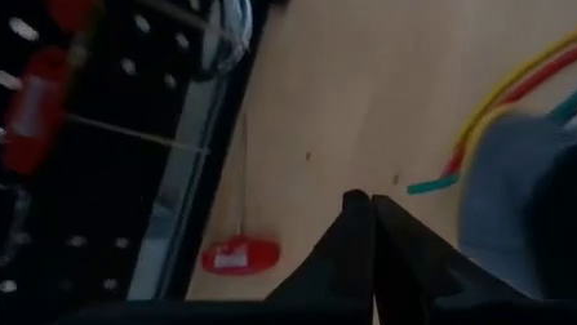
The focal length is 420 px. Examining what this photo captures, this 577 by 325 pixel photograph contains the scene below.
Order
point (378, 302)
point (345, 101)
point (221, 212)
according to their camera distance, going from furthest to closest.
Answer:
point (221, 212), point (345, 101), point (378, 302)

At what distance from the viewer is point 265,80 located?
33.1cm

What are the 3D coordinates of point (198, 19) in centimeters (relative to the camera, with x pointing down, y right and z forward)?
(-10.9, -6.8, 32.2)

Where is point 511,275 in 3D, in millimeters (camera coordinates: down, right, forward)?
(44, 86, 155)

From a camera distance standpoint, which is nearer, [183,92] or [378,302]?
[378,302]

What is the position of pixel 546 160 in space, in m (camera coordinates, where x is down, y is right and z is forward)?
(-0.001, 0.094, 0.144)

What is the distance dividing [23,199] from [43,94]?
0.222 ft

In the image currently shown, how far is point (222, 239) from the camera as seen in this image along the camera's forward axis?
0.333 meters

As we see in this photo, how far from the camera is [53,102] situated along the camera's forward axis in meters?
0.267

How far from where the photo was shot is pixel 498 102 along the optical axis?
0.197 meters

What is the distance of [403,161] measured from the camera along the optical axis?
0.757ft

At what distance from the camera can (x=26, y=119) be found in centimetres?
26.6

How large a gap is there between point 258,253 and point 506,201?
6.85 inches

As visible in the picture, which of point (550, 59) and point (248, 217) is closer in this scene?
point (550, 59)

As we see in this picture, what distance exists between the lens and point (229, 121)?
34.1 cm

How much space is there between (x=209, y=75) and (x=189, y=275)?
0.161m

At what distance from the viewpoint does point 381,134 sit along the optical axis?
24.5 cm

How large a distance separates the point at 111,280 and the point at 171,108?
0.135m

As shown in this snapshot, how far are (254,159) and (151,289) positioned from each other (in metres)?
0.136

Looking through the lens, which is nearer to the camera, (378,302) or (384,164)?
(378,302)

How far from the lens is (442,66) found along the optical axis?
0.223 m

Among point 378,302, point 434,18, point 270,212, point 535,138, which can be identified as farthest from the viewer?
point 270,212

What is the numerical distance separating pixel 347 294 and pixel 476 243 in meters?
0.128
